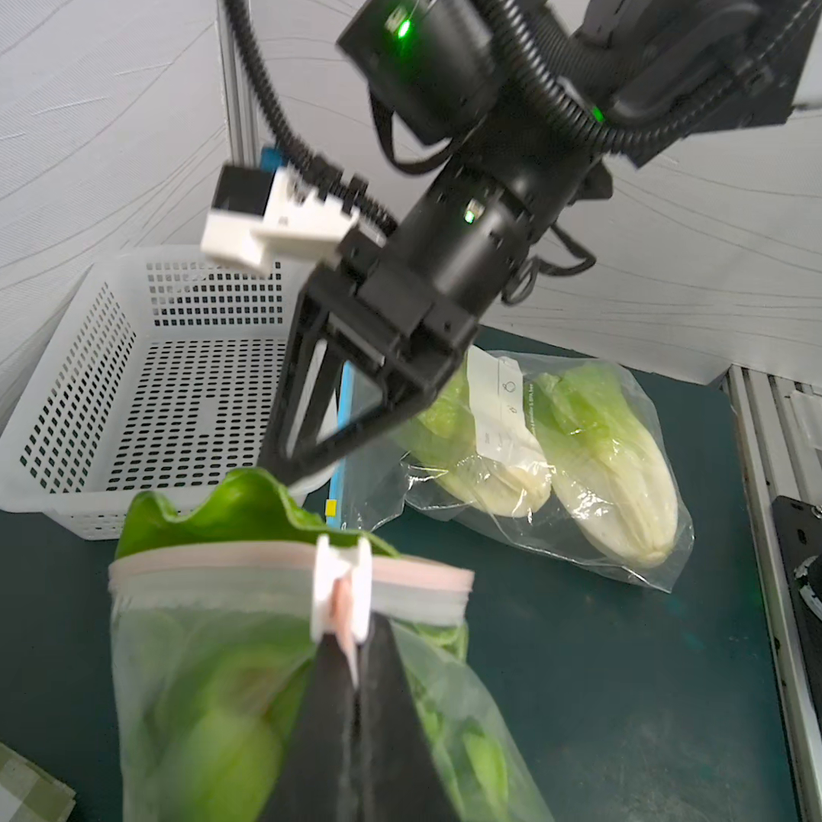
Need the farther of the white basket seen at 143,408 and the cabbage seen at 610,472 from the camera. That's the white basket.
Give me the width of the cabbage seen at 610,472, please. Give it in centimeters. I'd say 10.0 cm.
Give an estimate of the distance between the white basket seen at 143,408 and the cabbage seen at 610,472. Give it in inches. roughly 18.6 in
